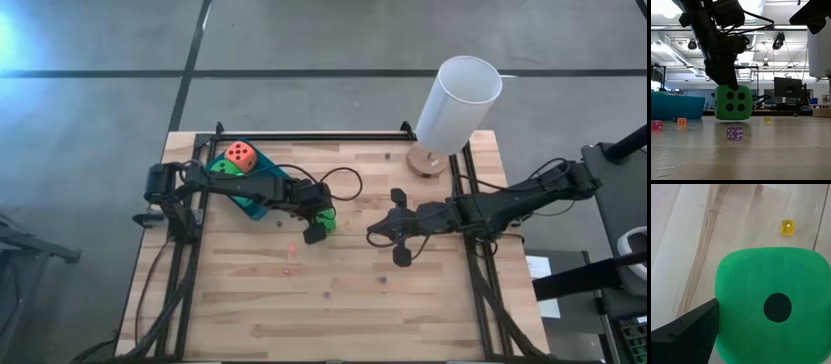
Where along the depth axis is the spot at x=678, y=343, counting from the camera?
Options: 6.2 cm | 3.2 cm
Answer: 6.2 cm
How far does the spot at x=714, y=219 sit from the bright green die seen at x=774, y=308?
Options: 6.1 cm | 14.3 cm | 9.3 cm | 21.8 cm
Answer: 14.3 cm
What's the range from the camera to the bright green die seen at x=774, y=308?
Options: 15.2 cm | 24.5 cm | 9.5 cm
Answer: 9.5 cm
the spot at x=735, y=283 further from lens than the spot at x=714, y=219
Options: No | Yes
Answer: No
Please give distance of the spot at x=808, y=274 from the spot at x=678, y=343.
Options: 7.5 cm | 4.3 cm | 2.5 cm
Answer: 7.5 cm
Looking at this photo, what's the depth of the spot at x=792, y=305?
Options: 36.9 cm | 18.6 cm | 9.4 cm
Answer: 9.4 cm
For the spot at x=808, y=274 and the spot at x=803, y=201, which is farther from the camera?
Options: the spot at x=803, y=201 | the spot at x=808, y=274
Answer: the spot at x=803, y=201
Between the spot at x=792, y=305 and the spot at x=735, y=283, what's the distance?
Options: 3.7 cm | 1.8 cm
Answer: 3.7 cm
